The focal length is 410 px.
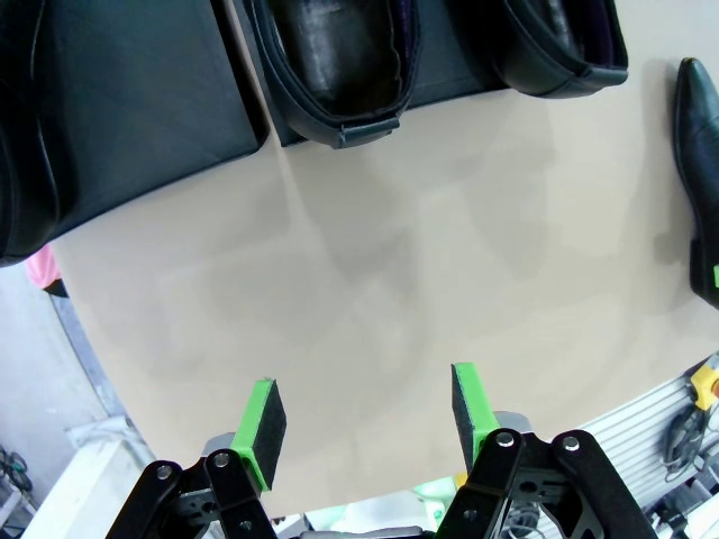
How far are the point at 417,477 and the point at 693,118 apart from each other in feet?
1.562

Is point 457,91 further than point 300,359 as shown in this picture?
No

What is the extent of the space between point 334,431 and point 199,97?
31.7 cm

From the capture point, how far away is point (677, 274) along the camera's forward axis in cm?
36.4

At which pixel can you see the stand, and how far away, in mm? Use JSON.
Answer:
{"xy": [147, 101], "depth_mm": 216}

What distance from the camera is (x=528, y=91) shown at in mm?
201

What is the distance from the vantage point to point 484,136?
1.020 feet

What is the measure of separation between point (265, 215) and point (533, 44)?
9.09 inches

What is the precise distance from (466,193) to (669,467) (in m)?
0.775

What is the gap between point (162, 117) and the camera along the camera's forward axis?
223 millimetres

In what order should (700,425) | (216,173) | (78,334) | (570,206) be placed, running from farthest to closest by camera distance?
(78,334) → (700,425) → (570,206) → (216,173)

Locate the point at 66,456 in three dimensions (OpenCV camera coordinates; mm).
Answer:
(-1448, 886, 1486)

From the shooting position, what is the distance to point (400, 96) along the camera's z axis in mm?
155

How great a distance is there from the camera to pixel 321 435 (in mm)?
381

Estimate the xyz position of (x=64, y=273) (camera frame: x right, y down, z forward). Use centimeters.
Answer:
(-28.0, -0.2, 31.4)

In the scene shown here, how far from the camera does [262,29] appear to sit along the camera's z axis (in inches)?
5.82

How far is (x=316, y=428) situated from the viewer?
379 millimetres

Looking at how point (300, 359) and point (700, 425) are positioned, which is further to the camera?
point (700, 425)
